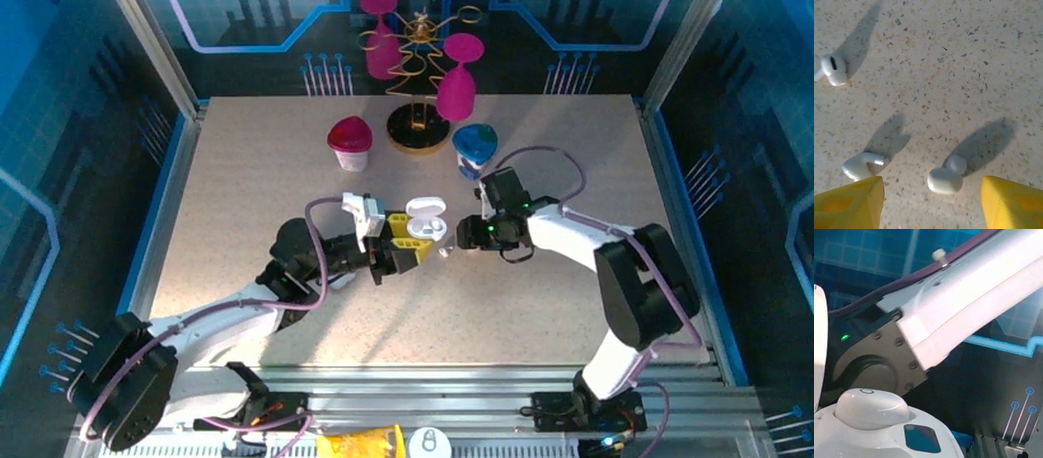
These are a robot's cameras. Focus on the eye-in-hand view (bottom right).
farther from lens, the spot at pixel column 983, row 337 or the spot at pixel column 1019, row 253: the spot at pixel column 983, row 337
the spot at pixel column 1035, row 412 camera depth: 0.727m
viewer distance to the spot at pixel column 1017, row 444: 0.739m
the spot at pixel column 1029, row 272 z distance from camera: 0.262m
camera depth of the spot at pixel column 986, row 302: 0.255m
